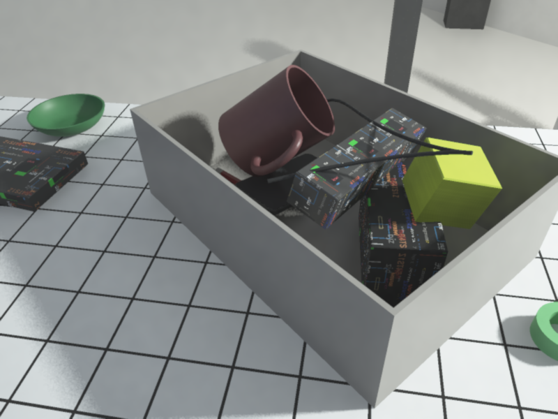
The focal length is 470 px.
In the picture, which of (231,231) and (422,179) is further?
(231,231)

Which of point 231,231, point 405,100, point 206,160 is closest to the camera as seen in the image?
point 231,231

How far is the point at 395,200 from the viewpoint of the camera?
1.471ft

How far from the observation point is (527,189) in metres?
0.47

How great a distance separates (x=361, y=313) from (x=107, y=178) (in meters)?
0.43

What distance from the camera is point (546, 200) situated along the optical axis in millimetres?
413

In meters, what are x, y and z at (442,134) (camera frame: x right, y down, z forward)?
(0.183, -0.084, 0.525)

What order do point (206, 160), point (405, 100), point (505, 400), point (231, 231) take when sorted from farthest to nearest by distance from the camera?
point (206, 160) > point (405, 100) > point (231, 231) > point (505, 400)

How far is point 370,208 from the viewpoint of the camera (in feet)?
1.45

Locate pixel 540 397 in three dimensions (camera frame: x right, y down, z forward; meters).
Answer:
(0.214, 0.153, 0.383)

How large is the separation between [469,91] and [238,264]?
2561mm

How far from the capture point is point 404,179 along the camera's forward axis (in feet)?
1.49

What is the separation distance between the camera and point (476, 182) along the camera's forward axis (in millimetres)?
392

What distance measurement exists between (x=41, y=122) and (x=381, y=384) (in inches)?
25.39

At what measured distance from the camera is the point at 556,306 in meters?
0.43

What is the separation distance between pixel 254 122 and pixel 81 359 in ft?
0.94

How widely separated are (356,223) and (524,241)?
17.8cm

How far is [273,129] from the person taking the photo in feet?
1.65

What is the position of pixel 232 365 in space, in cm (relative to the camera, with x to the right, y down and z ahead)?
(-4.1, 13.7, 41.2)

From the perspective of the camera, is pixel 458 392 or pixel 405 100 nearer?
pixel 458 392

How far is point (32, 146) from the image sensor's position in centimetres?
65.8

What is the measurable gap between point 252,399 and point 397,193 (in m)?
0.23

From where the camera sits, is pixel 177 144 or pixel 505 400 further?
pixel 177 144
